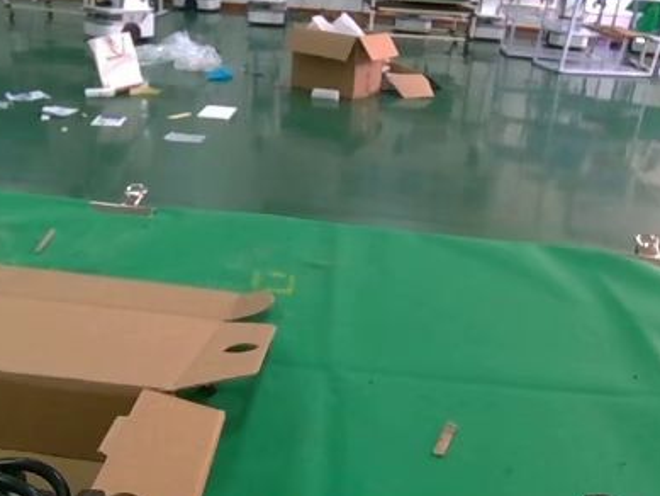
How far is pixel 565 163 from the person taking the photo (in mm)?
3379

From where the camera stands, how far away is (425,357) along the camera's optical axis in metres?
0.542

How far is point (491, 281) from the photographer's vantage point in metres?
0.663

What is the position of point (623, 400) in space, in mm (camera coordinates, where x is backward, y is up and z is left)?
(-508, -113, -219)

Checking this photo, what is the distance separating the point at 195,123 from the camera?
3.492 meters

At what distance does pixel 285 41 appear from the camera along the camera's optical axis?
532.4 centimetres

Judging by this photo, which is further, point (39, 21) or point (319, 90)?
point (39, 21)

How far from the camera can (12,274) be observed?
23.51 inches

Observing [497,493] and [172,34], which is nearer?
[497,493]

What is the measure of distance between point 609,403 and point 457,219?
87.50 inches

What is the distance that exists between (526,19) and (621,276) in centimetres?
544.9

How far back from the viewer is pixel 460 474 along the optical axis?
429 millimetres

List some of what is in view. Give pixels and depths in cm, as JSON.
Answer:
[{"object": "holed box", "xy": [158, 467], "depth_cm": 33.3}]

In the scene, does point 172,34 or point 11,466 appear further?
point 172,34

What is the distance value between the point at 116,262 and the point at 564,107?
13.219ft

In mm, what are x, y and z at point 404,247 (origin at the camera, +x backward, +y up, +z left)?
(-719, 1, -79)

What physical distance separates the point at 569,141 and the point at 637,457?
3474 mm

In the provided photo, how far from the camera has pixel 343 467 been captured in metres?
0.425
